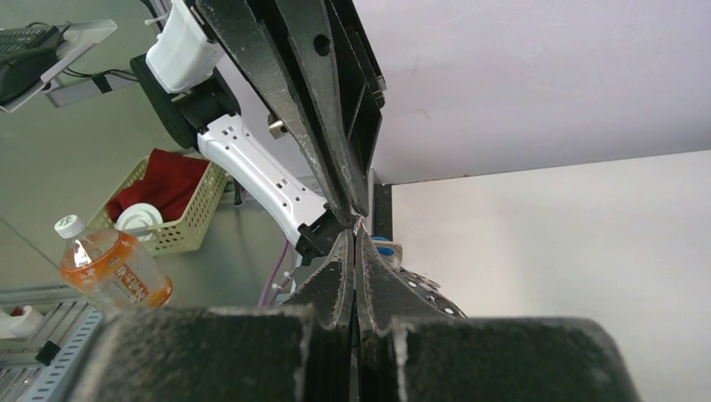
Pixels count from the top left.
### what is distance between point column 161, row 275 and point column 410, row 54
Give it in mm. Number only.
566

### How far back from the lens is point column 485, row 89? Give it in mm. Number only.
665

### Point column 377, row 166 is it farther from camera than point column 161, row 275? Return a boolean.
true

